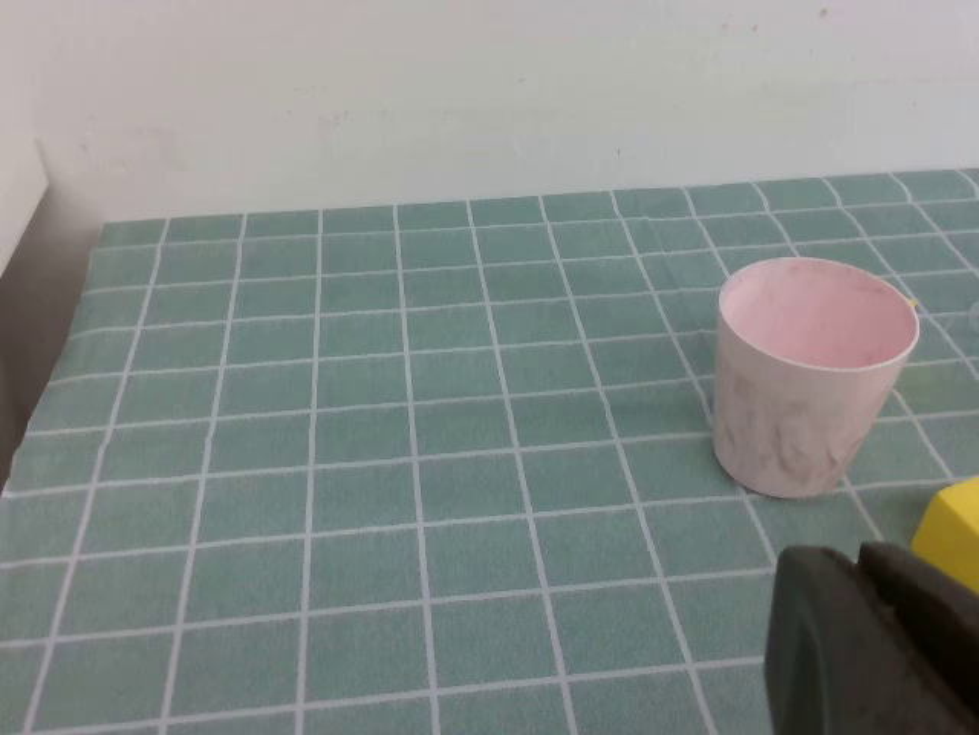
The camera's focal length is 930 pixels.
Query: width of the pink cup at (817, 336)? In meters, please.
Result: About 0.071 meters.
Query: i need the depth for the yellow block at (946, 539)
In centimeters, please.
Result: About 37.4 centimeters.
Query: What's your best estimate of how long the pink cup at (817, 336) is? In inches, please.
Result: About 4.1 inches.
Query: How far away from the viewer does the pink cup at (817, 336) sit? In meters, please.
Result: About 0.427 meters.
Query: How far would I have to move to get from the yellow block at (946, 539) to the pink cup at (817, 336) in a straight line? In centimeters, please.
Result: About 10.4 centimeters.
